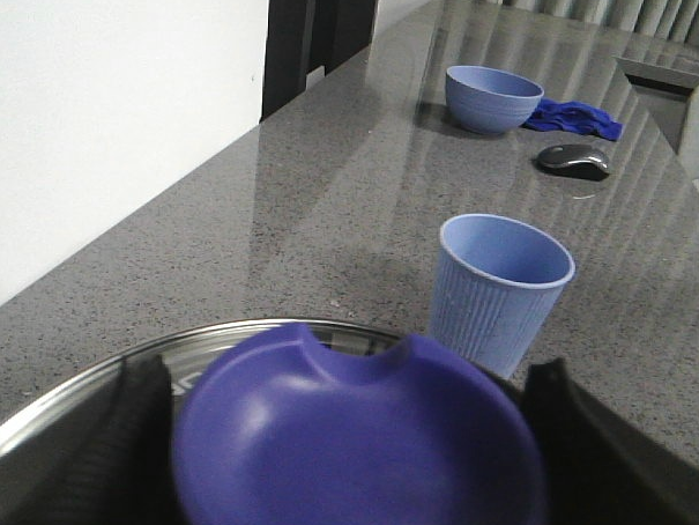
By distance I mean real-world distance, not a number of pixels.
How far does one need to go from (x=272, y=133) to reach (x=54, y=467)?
673 millimetres

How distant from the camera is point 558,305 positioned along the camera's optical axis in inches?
19.57

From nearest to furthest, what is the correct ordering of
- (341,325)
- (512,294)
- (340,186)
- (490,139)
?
(341,325) → (512,294) → (340,186) → (490,139)

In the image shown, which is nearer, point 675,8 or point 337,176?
point 337,176

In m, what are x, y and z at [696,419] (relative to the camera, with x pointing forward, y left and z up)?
(0.407, -0.244, -0.110)

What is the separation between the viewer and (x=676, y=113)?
1645 mm

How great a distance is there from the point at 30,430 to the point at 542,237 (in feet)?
1.017

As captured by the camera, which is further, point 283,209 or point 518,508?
point 283,209

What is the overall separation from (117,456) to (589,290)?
0.516 meters

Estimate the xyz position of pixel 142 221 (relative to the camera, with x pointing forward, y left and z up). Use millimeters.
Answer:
(486, 177, 35)

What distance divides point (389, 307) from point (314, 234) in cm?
11.6

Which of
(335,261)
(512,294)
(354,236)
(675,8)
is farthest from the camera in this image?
(675,8)

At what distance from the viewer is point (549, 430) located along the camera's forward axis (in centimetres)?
8.9

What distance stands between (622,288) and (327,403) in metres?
0.514

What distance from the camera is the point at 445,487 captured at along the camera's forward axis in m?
0.087

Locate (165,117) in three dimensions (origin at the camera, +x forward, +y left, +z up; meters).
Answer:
(0.520, 0.169, 0.134)

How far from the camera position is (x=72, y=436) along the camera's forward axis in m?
0.075

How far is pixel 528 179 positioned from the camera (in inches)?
28.68

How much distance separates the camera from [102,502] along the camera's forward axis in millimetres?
75

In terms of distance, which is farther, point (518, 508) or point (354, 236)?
point (354, 236)

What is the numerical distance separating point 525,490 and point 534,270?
0.990ft

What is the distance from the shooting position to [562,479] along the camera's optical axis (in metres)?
0.084

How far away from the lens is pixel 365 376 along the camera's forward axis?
0.328ft
